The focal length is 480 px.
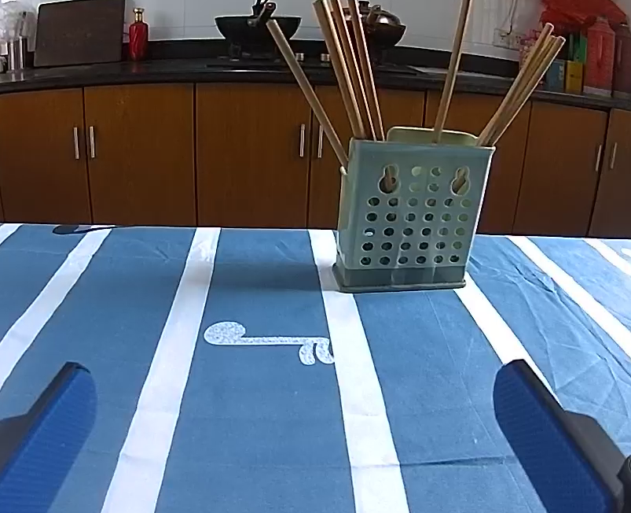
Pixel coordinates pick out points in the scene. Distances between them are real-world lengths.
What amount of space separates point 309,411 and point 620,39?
217.6 cm

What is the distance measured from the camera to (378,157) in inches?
15.28

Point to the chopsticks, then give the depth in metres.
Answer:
(349, 67), 0.349 metres

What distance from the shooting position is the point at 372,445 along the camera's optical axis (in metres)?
0.271

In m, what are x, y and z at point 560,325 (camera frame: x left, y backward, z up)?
(-0.224, -0.400, -0.065)

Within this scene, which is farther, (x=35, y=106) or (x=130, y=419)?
(x=35, y=106)

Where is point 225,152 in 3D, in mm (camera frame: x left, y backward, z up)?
(287, -1509, 334)

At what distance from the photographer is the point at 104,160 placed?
4.818 feet

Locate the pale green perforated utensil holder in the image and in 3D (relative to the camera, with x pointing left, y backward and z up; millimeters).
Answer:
(409, 215), at (-83, -423, 36)

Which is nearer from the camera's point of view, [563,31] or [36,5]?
[36,5]

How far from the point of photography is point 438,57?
1.973 m

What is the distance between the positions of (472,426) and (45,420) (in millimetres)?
267

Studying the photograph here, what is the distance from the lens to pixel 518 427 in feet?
0.327

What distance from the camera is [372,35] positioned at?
1.568 metres

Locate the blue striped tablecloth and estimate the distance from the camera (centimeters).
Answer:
(173, 429), 26.9 centimeters

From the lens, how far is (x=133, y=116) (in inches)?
56.04

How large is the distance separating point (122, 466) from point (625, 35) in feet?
7.646

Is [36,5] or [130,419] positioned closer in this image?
[130,419]

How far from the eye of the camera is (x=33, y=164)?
1442 millimetres

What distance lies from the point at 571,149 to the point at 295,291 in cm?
160.0
